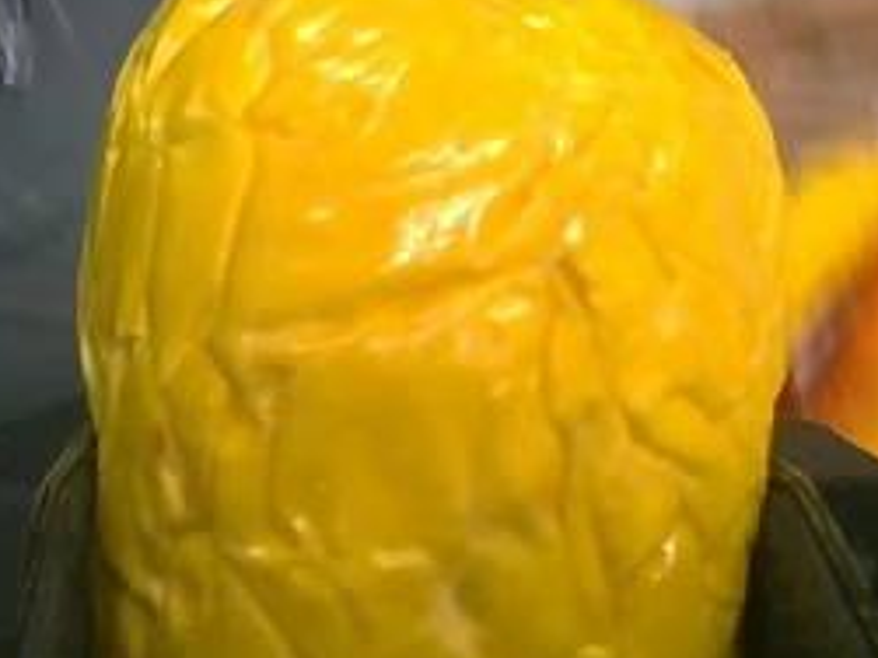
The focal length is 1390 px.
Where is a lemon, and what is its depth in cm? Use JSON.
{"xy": [407, 523], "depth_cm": 6.8}
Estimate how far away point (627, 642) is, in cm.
7.0
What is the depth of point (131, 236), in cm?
7.6
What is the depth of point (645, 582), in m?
0.070
